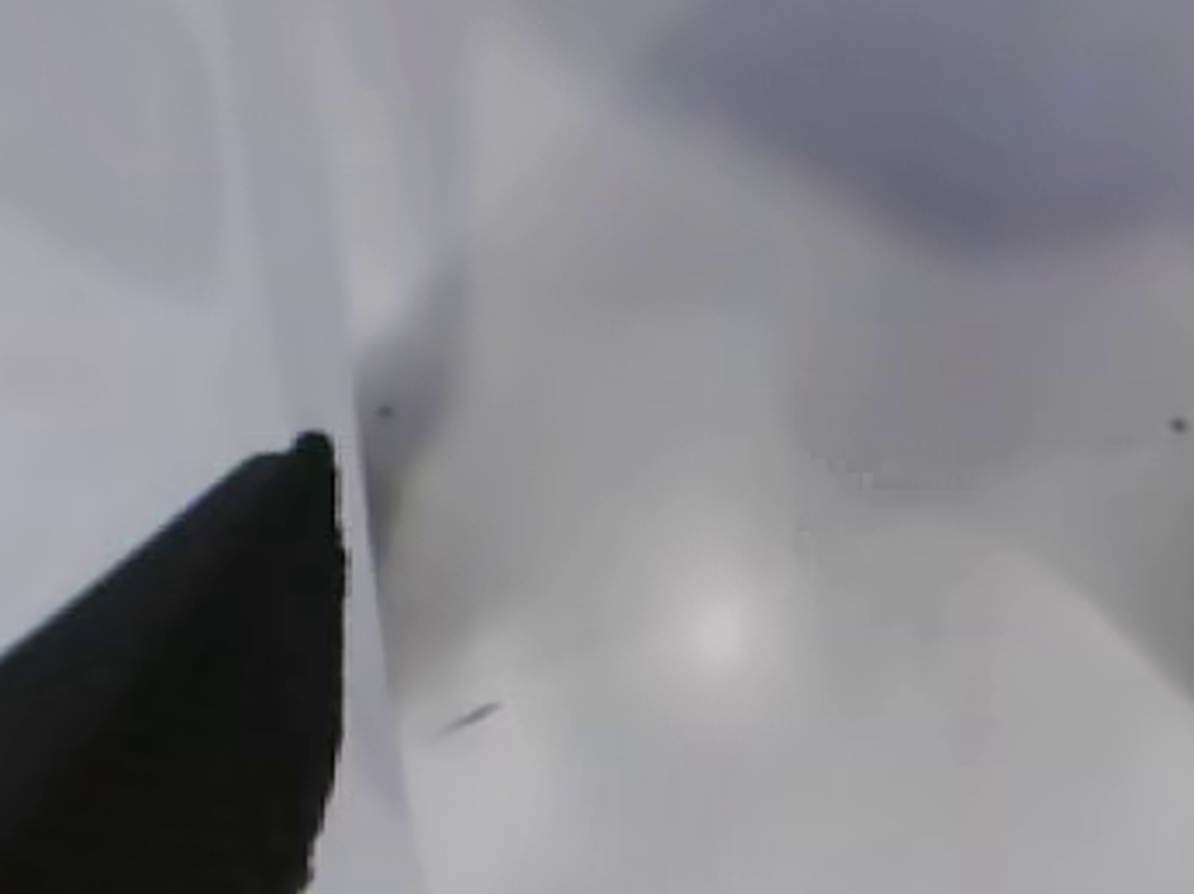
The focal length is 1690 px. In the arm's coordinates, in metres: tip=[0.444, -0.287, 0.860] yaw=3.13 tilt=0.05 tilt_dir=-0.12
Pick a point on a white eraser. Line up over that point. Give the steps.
White eraser: at (795, 333)
Going straight down, the gripper lands at: (785, 554)
Offset right in the picture ≈ 0.001 m
Offset up in the picture ≈ 0.018 m
Picture right, in the arm's axes = (cos(yaw), sin(yaw)) = (cos(3.13), sin(3.13)) = (-1.000, 0.012)
Picture up, in the arm's axes = (-sin(yaw), cos(yaw)) = (-0.012, -1.000)
Move = offset right × picture right + offset up × picture up = 0.001 × (-1.000, 0.012) + 0.018 × (-0.012, -1.000) = (-0.001, -0.018) m
Target = tip + move = (0.444, -0.287) + (-0.001, -0.018) = (0.443, -0.305) m
Length of the move = √((-0.001)² + (-0.018)²) = 0.018 m
Lined up to begin with (within 0.02 m)? 0.018 < 0.02, so yes
